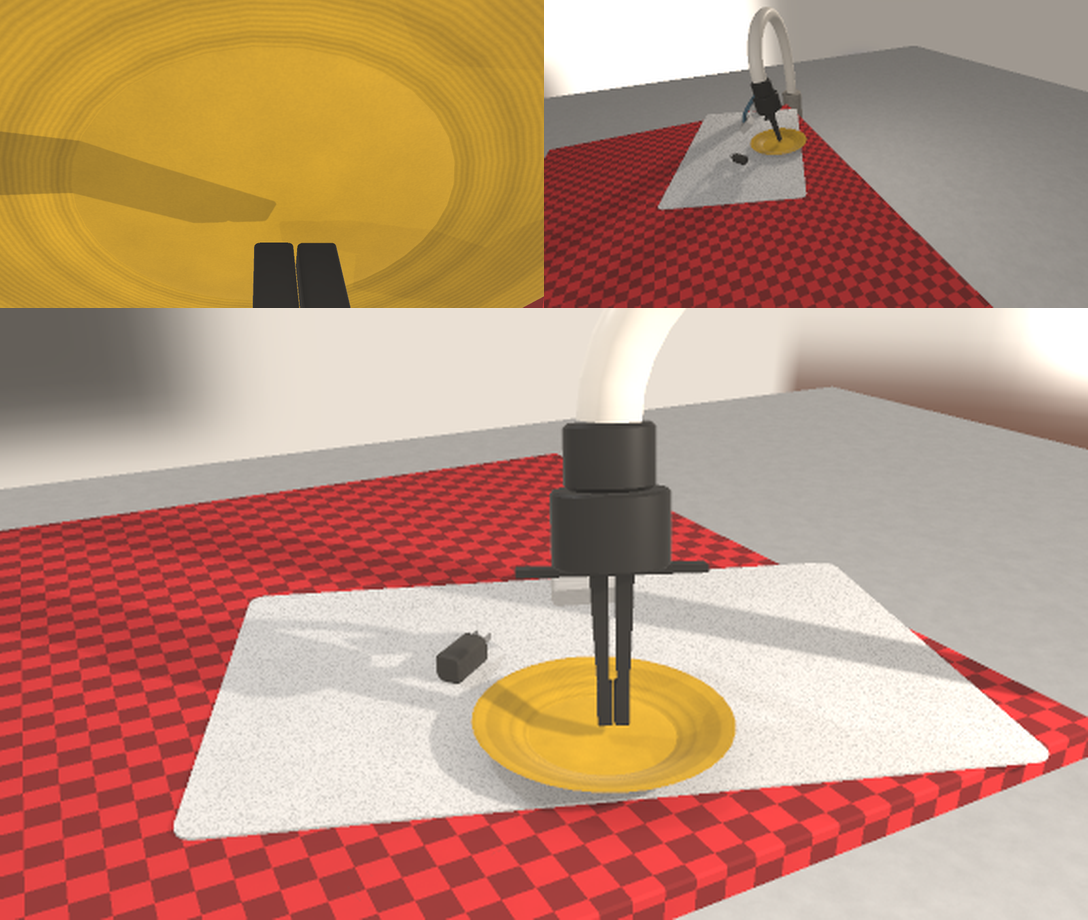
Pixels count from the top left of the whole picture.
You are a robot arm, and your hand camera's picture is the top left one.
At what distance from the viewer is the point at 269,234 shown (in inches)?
4.59

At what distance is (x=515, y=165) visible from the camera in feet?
0.302

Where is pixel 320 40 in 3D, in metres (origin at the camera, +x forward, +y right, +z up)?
(0.071, 0.009, 0.022)

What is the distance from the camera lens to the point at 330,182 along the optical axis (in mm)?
101

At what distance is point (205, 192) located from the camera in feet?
0.334

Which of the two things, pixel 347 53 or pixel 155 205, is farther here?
pixel 155 205

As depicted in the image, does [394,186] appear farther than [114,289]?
No

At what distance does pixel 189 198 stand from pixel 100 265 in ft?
0.149

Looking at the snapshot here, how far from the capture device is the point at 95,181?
0.097m

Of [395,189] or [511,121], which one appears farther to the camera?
[395,189]

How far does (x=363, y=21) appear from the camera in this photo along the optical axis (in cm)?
6.6

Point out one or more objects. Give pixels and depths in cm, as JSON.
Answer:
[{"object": "plate", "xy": [271, 148], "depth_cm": 9.2}]

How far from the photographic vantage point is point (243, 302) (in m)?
0.147

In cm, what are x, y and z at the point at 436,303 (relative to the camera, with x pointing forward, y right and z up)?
(13.6, 6.1, -5.6)

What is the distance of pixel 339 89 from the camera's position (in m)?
0.081

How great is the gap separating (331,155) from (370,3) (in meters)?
0.041

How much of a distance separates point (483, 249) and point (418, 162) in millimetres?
44

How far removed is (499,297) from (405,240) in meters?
0.040
